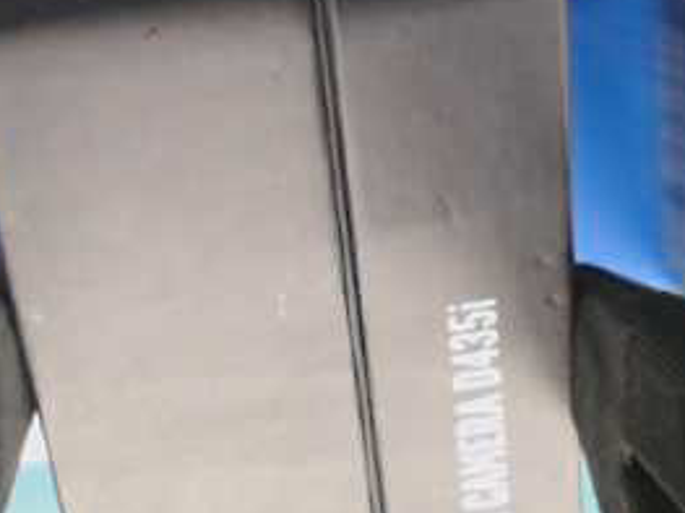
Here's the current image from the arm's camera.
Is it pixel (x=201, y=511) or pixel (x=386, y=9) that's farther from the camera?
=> pixel (x=201, y=511)
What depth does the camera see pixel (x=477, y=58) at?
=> 136 millimeters
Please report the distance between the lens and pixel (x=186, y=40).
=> 133 millimeters
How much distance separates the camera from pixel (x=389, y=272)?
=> 146 millimeters
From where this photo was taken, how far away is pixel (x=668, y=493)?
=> 137 millimeters
